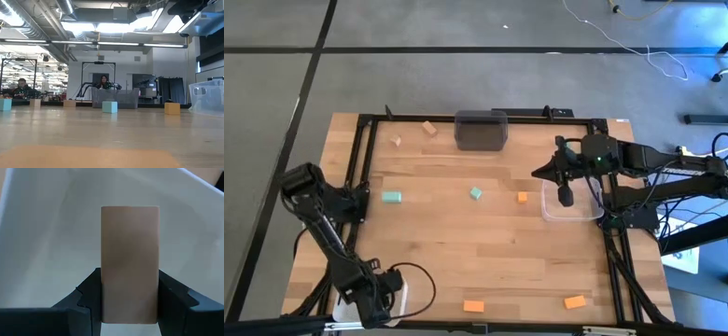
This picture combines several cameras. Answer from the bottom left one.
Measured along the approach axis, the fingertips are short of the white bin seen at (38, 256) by 1.4 inches.
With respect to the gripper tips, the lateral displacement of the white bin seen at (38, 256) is 2.9 inches left.
